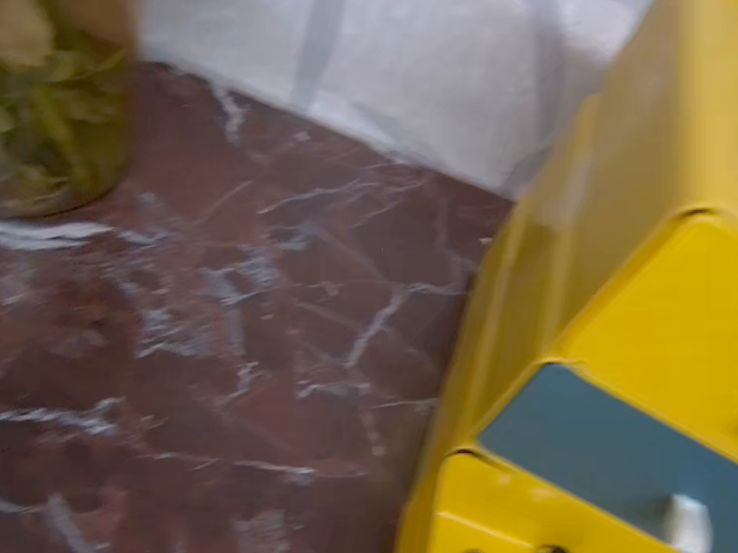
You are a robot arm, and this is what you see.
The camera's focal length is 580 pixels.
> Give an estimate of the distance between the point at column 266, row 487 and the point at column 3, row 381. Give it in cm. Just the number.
13.7
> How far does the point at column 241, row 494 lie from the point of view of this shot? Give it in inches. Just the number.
11.5
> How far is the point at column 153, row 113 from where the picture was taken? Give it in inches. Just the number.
17.3
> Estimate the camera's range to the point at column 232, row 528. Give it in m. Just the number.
0.280
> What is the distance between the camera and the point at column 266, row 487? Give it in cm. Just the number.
29.9
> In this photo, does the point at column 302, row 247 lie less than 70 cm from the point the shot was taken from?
yes
